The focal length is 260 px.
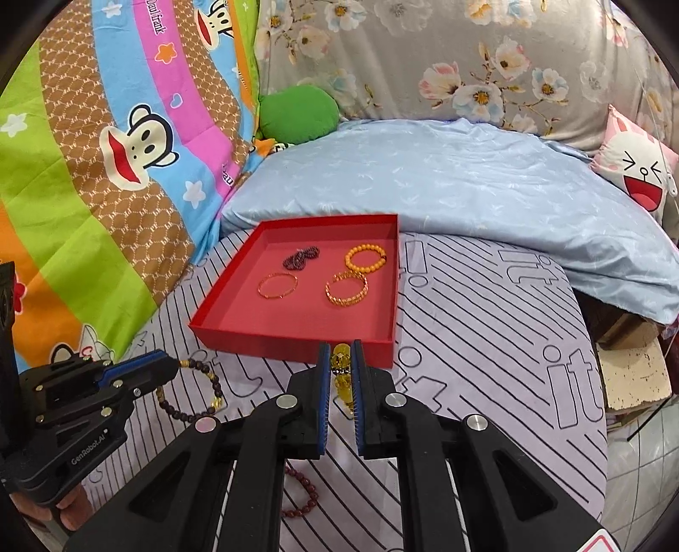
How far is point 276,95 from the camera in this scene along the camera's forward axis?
85.2 centimetres

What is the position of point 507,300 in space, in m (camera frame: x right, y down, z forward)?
(0.216, 0.019, 0.292)

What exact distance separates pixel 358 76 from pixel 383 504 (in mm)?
1244

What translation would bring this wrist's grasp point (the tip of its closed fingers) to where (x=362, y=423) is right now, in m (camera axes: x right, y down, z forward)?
(0.006, 0.006, -0.056)

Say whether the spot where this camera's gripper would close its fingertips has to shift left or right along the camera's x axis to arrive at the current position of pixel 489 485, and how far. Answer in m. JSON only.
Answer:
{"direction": "right", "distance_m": 0.034}

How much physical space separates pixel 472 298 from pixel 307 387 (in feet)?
0.93

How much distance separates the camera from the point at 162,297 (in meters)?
0.41

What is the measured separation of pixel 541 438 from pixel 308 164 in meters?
0.75

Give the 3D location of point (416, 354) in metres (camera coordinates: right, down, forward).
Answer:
(0.080, 0.073, 0.265)

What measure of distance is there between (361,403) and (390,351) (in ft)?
0.52

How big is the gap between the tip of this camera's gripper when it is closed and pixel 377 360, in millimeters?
127

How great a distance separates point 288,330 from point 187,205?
0.36 meters

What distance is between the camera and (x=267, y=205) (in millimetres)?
515

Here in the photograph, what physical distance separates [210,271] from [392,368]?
360 millimetres

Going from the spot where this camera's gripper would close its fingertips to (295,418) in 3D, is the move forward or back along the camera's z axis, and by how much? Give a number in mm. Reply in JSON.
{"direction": "back", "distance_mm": 55}

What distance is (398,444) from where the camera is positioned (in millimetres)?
67

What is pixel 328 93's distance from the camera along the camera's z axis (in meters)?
0.93

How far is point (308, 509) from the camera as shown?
16.2 cm

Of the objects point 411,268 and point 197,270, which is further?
point 197,270

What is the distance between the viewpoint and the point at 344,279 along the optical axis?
368 mm

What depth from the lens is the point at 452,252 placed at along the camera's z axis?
0.38 metres

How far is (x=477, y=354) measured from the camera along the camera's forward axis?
24.9 cm

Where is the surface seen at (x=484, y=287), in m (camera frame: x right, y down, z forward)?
(0.193, 0.003, 0.316)

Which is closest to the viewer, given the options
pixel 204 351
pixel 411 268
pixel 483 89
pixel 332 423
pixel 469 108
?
pixel 332 423

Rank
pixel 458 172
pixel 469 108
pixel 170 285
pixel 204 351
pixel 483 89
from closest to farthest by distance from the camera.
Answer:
1. pixel 204 351
2. pixel 170 285
3. pixel 458 172
4. pixel 483 89
5. pixel 469 108

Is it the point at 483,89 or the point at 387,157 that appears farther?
the point at 483,89

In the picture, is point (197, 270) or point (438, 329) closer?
point (438, 329)
